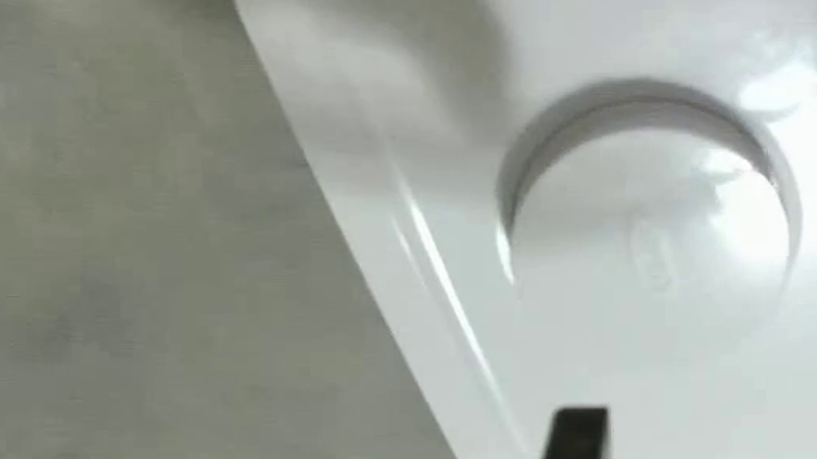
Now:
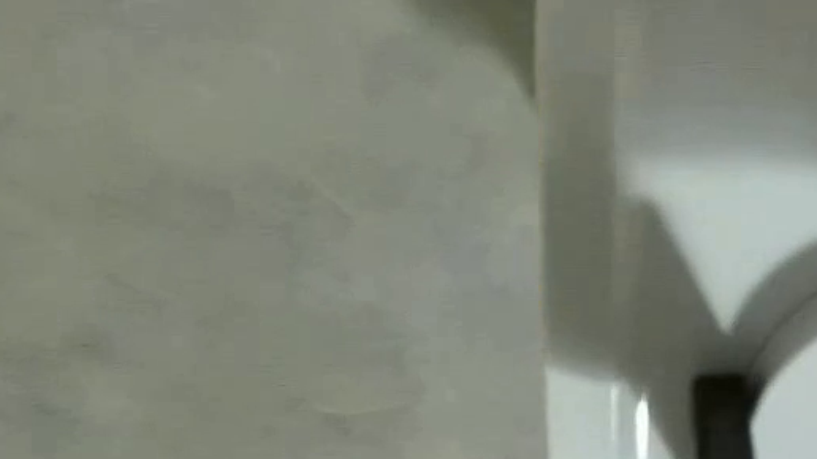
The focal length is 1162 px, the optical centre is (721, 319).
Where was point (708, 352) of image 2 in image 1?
moved
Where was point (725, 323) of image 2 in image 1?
moved
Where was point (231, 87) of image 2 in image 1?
out of view
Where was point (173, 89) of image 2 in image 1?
out of view
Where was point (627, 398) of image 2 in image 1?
moved
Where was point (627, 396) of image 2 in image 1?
moved
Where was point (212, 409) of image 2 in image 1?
out of view
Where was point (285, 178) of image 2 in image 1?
out of view
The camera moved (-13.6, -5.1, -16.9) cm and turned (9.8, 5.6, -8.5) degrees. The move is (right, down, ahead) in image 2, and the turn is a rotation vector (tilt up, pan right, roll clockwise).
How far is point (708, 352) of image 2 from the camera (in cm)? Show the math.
In image 1: it moved, so can't triangulate
Depth by eye ≈ 16.0 cm
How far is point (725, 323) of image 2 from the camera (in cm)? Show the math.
In image 1: it moved, so can't triangulate
Depth by eye ≈ 15.8 cm
